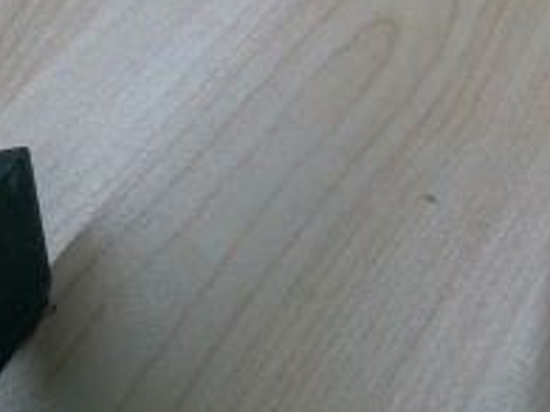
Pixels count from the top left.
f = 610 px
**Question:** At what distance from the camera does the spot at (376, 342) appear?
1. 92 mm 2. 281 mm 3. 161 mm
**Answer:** 1. 92 mm

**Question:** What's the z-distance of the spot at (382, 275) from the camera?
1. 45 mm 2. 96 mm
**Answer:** 2. 96 mm

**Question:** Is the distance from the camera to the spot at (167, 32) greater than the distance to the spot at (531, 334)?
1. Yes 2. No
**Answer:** 1. Yes

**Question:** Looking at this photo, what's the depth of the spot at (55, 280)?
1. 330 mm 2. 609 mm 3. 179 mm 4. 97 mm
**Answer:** 4. 97 mm

